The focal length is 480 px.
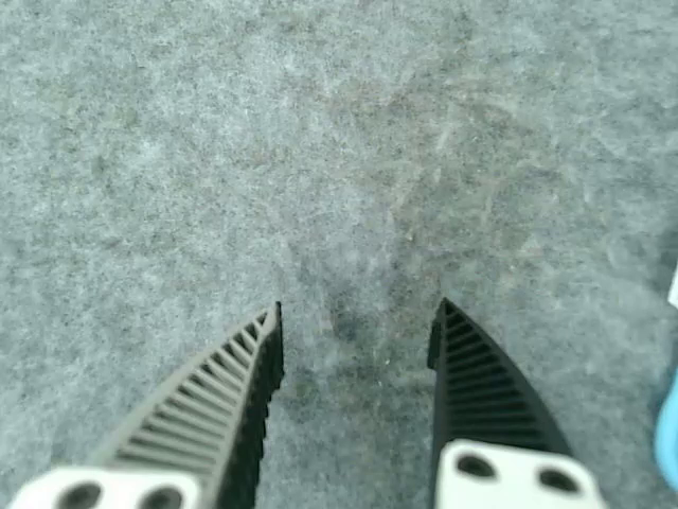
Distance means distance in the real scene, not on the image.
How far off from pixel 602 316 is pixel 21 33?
0.213 meters

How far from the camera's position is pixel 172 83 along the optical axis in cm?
16.1

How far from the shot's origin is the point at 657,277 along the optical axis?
14.4 centimetres

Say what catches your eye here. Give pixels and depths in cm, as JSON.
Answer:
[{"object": "carpet", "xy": [317, 127], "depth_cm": 15.7}]

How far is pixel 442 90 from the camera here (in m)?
0.159

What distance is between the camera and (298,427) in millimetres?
138

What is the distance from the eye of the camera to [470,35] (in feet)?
0.536

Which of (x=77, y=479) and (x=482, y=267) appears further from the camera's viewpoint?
(x=482, y=267)

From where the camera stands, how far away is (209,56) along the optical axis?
0.163 m

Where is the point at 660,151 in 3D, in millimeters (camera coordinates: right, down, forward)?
(104, -36, 153)

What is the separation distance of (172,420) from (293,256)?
2.66 inches

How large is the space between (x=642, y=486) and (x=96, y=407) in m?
0.156

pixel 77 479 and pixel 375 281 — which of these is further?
pixel 375 281

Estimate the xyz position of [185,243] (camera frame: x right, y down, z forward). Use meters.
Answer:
(-0.047, -0.006, 0.149)

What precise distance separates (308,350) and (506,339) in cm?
5.9

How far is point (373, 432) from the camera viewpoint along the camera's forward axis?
0.137 m

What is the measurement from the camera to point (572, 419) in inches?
5.38

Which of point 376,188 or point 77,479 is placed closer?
point 77,479
